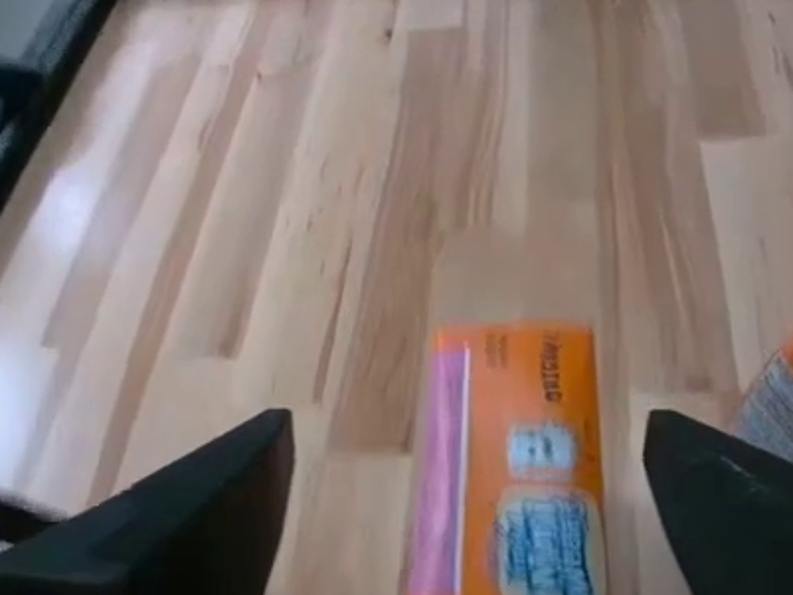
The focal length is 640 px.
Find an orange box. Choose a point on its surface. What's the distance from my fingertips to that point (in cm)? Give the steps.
Where the fingertips would meet: pixel (478, 441), depth ~ 11.0 cm
Orange box: pixel (509, 574), depth ~ 11.8 cm
Forward = object depth - fingertip depth = 11.8 - 11.0 = 0.8 cm
Right of the fingertips ~ 0.6 cm
Down from the fingertips ~ 2.6 cm
Distance = sqrt(forward**2 + right**2 + down**2) = sqrt(0.8**2 + 0.6**2 + 2.6**2) = 2.8 cm
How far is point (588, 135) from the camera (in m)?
0.346
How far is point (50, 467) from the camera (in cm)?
29.6
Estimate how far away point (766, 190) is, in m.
0.308
